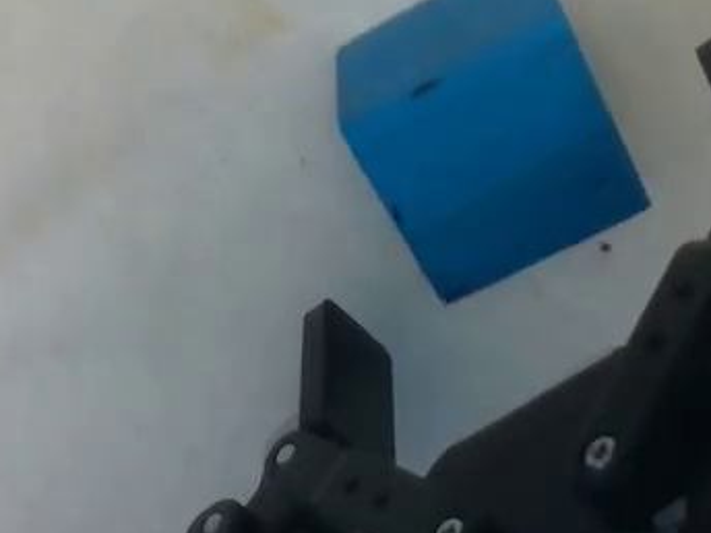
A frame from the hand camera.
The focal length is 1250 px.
- Do you see a blue cube anywhere?
- yep
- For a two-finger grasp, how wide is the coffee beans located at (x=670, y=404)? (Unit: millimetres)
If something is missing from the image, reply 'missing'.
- missing
